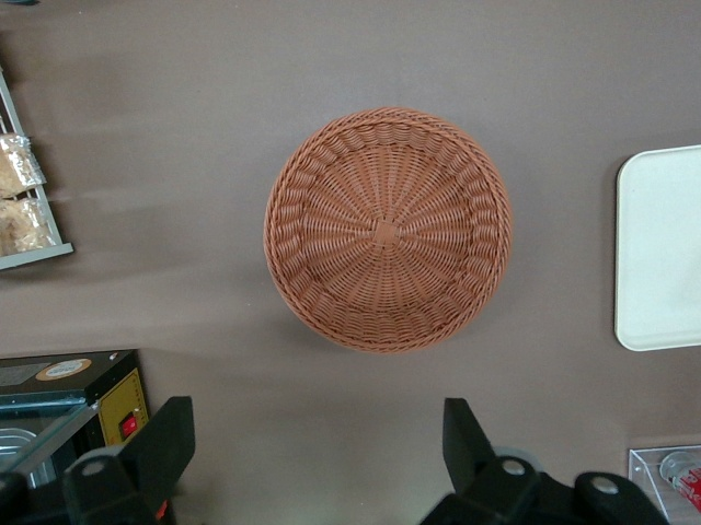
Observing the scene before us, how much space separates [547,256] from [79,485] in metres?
0.564

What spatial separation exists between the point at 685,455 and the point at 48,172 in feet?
3.141

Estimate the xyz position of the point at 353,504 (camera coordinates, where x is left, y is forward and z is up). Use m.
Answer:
(0.000, 0.646, -0.362)

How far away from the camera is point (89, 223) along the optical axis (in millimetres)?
565

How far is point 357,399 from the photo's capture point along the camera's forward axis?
0.610 meters

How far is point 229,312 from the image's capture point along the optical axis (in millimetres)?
587

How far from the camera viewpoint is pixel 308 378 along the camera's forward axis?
60.5 cm

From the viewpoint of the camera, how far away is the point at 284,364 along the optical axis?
0.601 meters

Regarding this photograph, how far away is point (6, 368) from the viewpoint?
0.572m

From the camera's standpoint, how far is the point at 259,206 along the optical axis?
554 millimetres

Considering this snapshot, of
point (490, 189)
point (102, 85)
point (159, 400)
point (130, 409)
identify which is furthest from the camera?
point (159, 400)

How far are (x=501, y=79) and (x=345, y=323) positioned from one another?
0.358 meters

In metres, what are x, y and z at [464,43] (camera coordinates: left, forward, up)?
(-0.133, 0.506, 0.270)

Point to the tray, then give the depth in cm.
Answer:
(656,251), 55.0 cm

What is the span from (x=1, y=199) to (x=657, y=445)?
3.087ft

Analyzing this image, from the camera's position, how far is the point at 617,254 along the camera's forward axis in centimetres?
55.1

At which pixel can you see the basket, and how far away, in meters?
(388, 230), 0.544 meters

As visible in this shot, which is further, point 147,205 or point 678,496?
point 678,496
